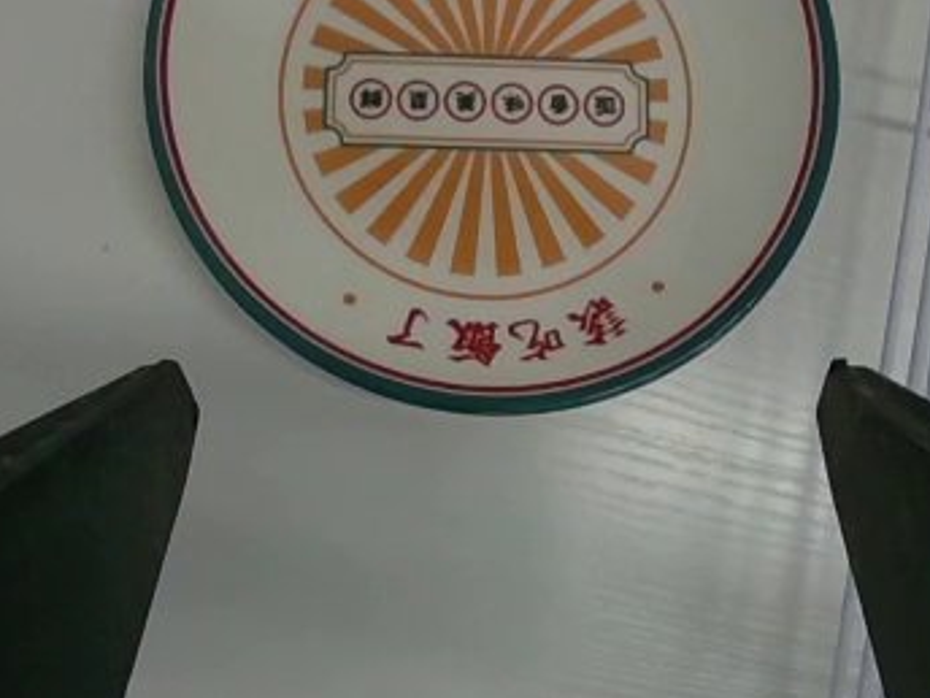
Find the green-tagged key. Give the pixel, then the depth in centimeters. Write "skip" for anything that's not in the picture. skip
Point to the orange sunburst plate. Write "skip" for anything that's not in the picture. (490, 77)
